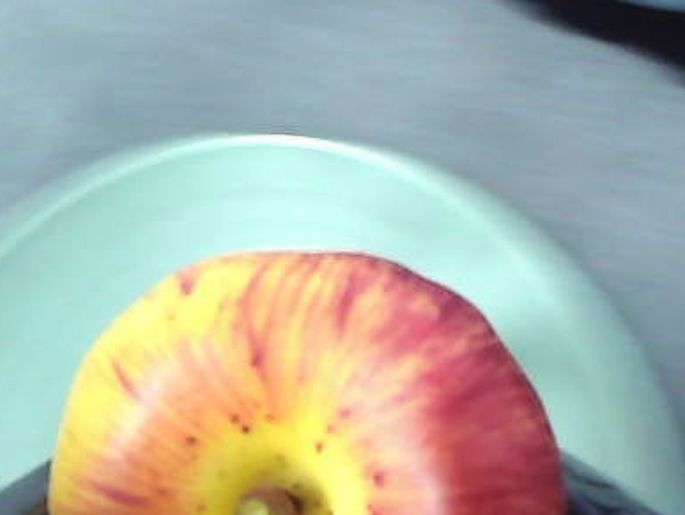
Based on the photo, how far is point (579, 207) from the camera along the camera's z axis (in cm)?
23.6

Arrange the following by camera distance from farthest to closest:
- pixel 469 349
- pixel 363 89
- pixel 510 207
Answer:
pixel 363 89 → pixel 510 207 → pixel 469 349

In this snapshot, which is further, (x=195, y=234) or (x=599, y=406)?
(x=195, y=234)

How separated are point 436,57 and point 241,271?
18.4cm

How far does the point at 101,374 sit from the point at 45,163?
192mm

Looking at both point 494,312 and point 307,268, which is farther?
point 494,312

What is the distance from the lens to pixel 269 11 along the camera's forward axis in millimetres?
283

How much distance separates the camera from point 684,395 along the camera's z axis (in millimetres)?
209

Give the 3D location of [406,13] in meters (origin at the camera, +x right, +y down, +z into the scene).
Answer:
(0.021, -0.082, 0.275)

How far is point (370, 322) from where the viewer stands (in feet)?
0.304

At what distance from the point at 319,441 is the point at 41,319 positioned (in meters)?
0.175

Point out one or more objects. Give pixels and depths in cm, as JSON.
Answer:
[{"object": "apple", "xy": [308, 492], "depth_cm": 9.0}]

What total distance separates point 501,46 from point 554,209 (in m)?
0.061

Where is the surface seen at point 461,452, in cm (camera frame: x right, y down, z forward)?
(1.3, 2.2, 8.8)

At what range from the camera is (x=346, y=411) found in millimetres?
89

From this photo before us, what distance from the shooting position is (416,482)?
0.087 meters

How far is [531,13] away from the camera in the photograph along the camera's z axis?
267mm

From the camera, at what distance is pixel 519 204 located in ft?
0.784
